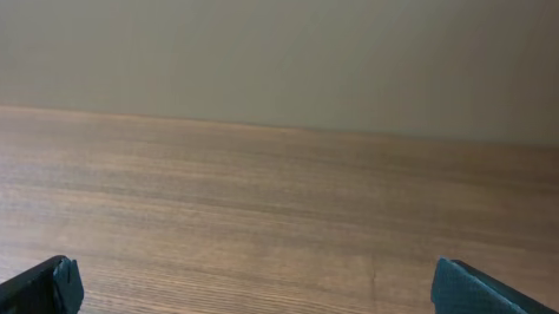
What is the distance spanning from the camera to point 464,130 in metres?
0.61

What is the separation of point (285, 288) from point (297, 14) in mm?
375

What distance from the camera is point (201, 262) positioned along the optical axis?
0.36m

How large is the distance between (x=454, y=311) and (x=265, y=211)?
34.6 centimetres

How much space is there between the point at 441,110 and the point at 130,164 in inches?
18.25

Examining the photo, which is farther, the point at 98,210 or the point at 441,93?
the point at 441,93

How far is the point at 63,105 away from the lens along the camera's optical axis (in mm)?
645

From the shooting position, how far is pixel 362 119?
0.61m

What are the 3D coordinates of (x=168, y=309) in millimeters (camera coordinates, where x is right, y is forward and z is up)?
(-90, 310, -123)

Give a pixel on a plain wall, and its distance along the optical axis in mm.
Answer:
[261,20], 547 mm

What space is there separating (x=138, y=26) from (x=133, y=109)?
14.3 cm

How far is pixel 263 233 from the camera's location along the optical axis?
1.309 feet

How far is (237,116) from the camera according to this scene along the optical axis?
0.63 meters

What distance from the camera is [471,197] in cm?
48.1

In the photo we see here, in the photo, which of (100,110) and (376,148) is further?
(100,110)

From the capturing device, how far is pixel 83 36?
578 millimetres

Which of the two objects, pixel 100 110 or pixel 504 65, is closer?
pixel 504 65

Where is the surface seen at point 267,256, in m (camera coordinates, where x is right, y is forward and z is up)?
(-0.012, 0.370, -0.095)
